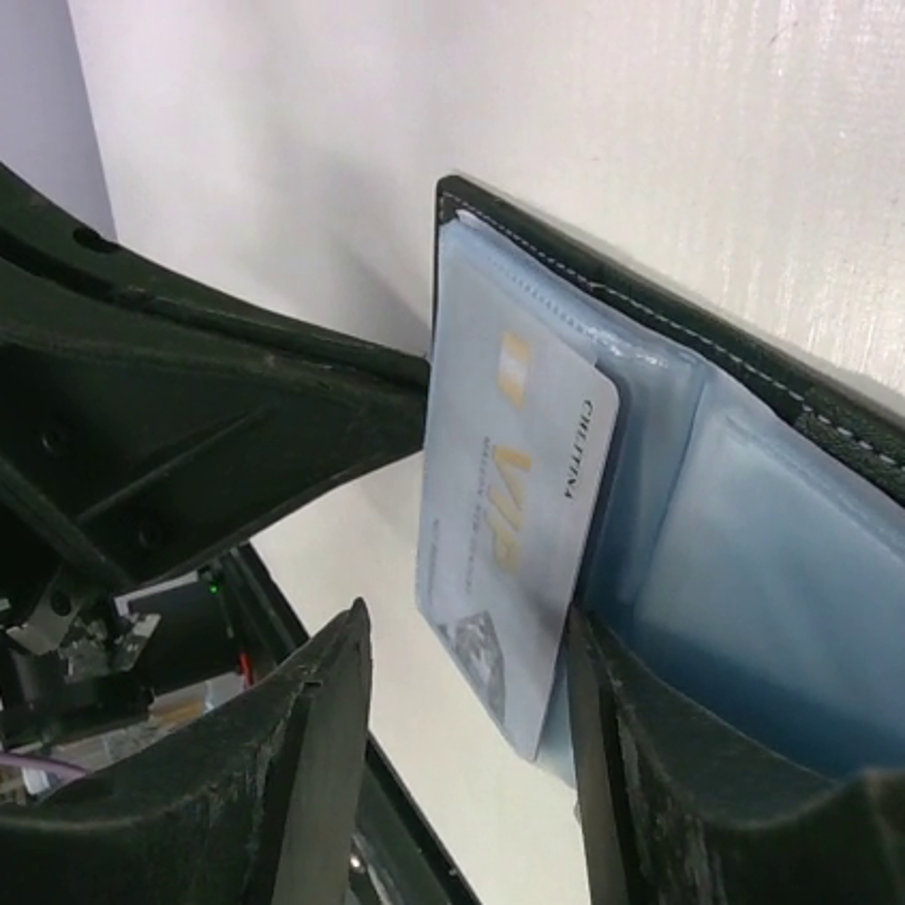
### In which direction and by how much should the end effector translate sideways to align with the card holder at (826, 615)?
A: left 44mm B: right 44mm
B

### How far off is the card holder at (826, 615) from whoever took this picture?
A: 47mm B: 23mm C: 99mm
C

